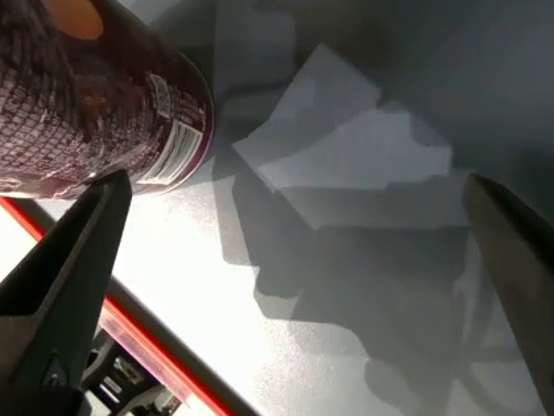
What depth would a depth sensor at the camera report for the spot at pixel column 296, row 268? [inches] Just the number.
7.4

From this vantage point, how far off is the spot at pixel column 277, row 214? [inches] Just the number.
7.4

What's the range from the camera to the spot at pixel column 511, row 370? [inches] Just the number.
6.8

